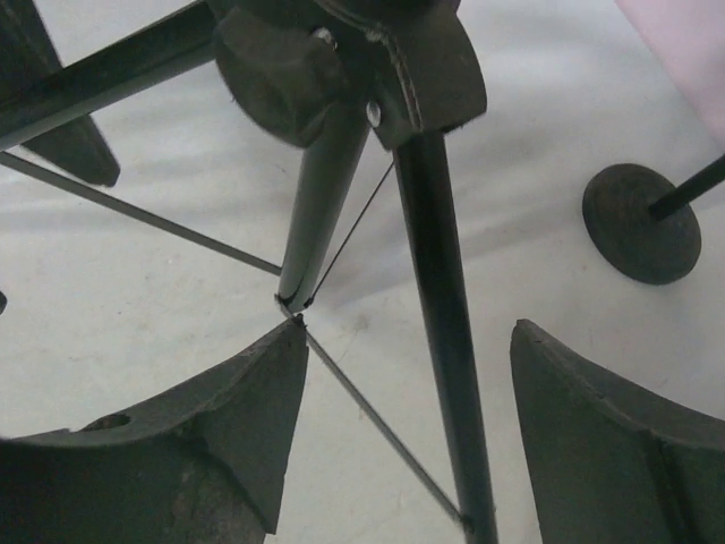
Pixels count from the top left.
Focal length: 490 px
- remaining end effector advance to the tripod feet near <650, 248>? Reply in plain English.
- The approach depth from the fingertips to the tripod feet near <650, 248> is about 18.3 centimeters.
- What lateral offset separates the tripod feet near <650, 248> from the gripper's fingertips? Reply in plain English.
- Measured sideways from the fingers, the position of the tripod feet near <650, 248> is 19.6 centimeters to the right.
